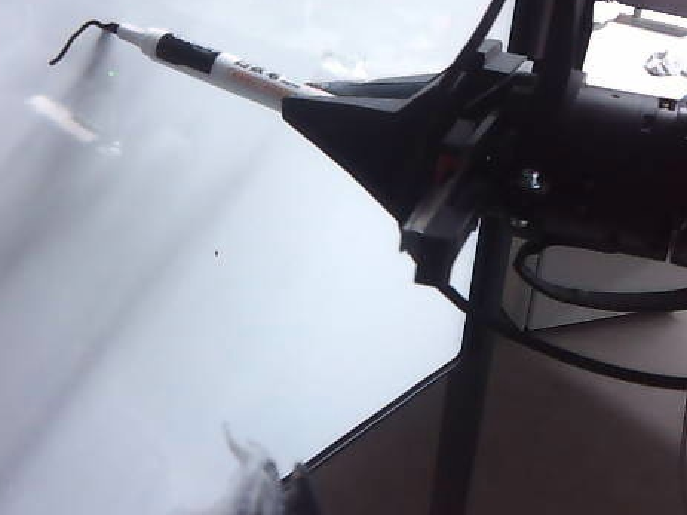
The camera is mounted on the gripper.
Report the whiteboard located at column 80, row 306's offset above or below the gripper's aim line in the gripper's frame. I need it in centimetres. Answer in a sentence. In the gripper's own frame, the vertical correction needed to align with the whiteboard located at column 80, row 306 is 13.4 cm down.
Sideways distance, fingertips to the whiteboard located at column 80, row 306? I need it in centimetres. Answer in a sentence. The lateral shift required before the jaws line up with the whiteboard located at column 80, row 306 is 13.3 cm to the left.
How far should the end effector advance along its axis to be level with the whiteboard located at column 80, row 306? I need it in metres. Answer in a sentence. The axial distance from the jaws to the whiteboard located at column 80, row 306 is 0.225 m.
